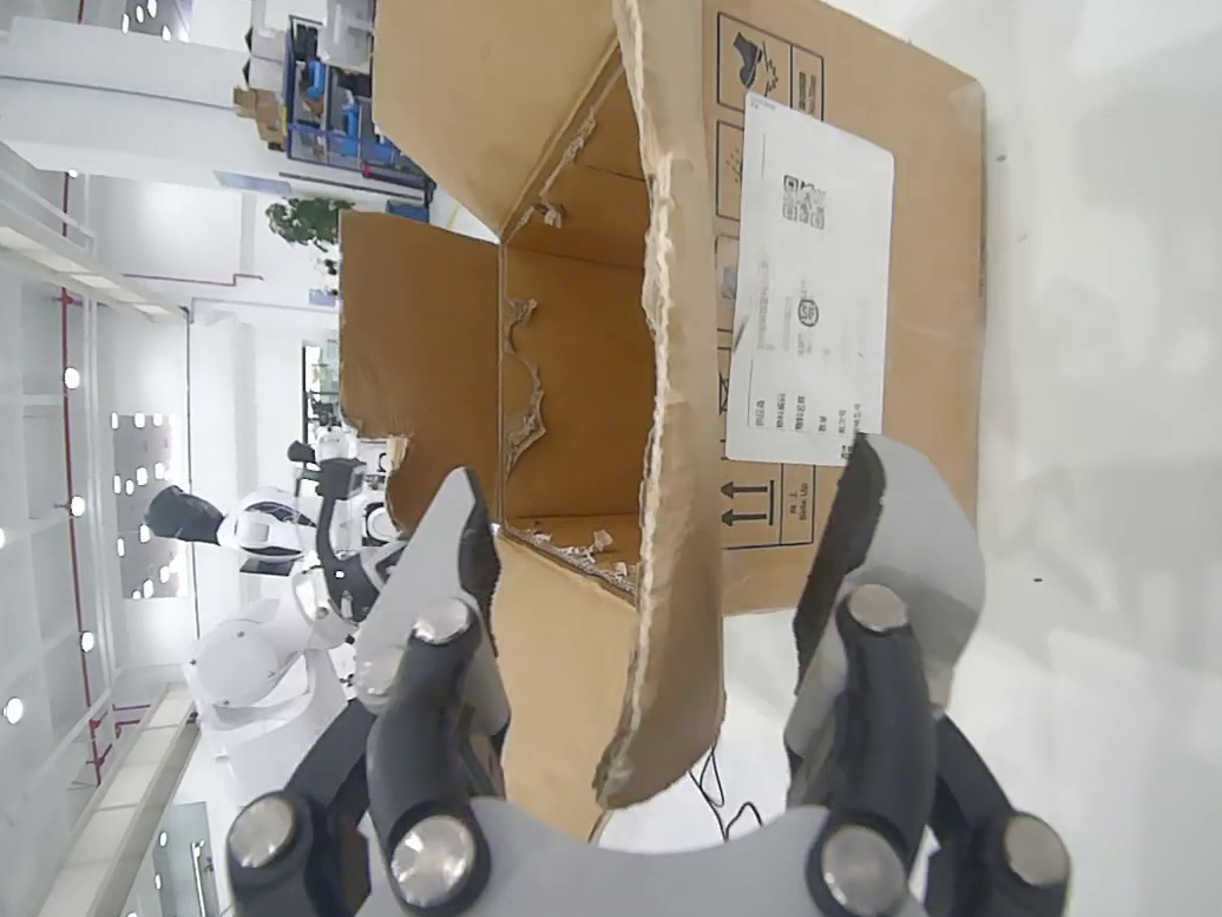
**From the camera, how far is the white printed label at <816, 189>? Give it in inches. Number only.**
8.1

